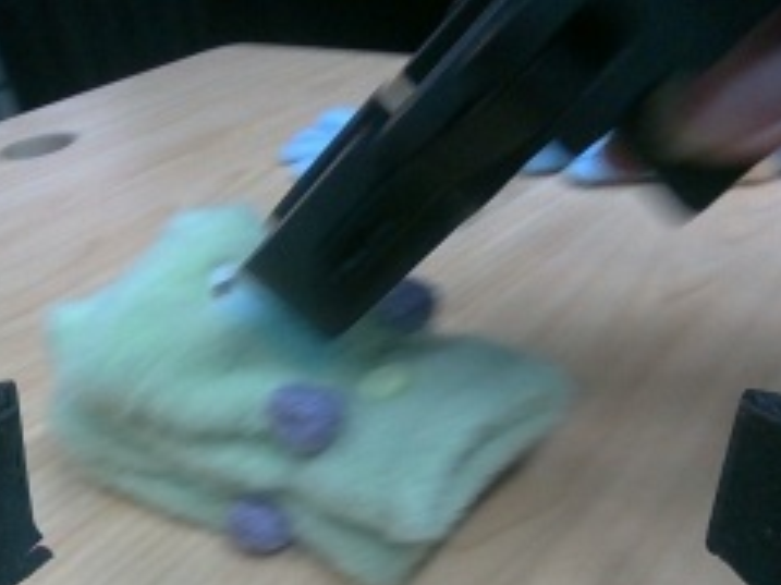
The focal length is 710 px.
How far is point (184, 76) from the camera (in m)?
0.566
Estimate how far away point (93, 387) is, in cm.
16.6
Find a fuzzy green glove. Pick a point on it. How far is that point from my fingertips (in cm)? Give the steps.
Where the fingertips would meet: at (364, 436), depth ≈ 11.4 cm
Fuzzy green glove: at (285, 436), depth ≈ 15.3 cm
Ahead = object depth − fingertip depth = 15.3 − 11.4 = 3.9 cm
Right of the fingertips ≈ -1.3 cm
Down from the fingertips ≈ 0.3 cm
Distance = √(ahead² + right² + down²) = √(3.9² + (-1.3)² + 0.3²) = 4.1 cm
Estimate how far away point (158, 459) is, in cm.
17.2
